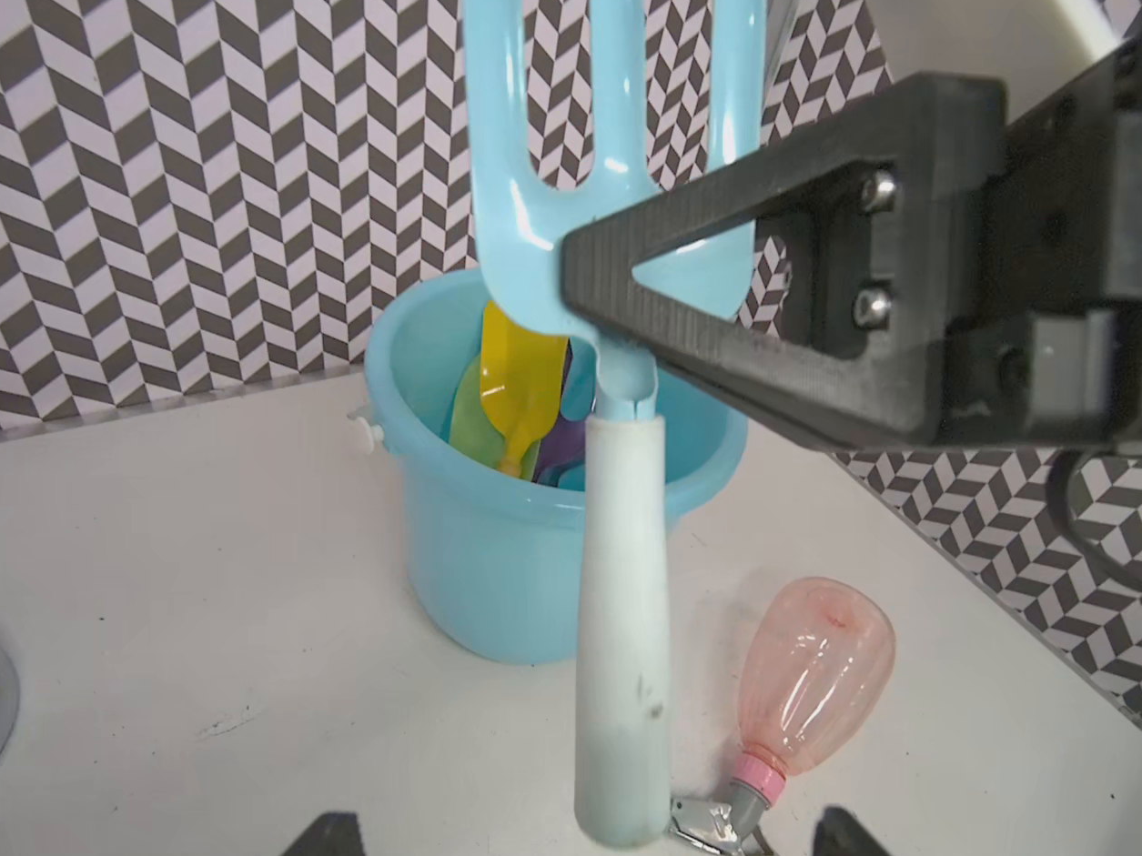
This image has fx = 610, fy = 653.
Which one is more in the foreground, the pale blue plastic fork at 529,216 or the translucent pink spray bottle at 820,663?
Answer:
pale blue plastic fork
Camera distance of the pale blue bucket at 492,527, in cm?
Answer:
32.1
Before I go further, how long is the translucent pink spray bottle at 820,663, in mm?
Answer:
163
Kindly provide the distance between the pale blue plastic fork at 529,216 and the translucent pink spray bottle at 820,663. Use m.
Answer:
0.359
